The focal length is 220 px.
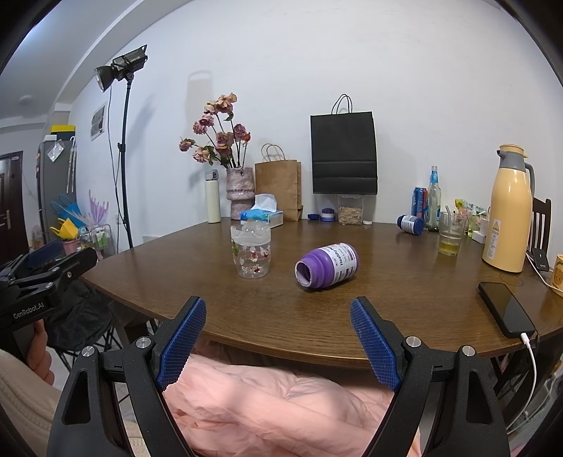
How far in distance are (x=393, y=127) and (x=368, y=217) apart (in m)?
0.417

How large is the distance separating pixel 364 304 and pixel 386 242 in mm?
544

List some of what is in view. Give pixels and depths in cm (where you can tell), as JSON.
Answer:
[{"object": "tissue box", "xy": [262, 214], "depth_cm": 76.4}, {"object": "drinking glass", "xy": [450, 233]}, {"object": "purple cup-like container", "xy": [327, 265], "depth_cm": 30.8}, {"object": "brown wooden table", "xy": [281, 316], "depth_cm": 26.5}, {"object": "yellow thermos jug", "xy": [508, 210]}, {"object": "black phone", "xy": [507, 309]}]

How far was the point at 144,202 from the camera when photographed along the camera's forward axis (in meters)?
1.293

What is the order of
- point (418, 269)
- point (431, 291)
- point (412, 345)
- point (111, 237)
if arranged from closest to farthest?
point (412, 345) < point (431, 291) < point (418, 269) < point (111, 237)

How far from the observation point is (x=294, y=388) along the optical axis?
208 mm

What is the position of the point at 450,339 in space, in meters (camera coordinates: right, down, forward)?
(0.204, 0.119, 0.173)

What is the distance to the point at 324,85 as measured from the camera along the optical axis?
2.547 ft

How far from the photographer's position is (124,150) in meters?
0.826

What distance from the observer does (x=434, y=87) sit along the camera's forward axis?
1.961 feet

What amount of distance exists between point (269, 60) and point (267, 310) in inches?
44.26

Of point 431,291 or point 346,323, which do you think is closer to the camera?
point 346,323

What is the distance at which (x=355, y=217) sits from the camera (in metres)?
0.804

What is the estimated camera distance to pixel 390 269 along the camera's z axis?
15.26 inches

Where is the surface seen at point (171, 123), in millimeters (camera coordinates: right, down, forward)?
(-653, -706, 1074)

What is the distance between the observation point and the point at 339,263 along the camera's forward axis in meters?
0.316

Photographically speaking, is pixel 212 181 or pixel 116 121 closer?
pixel 212 181

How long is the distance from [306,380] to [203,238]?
549 millimetres
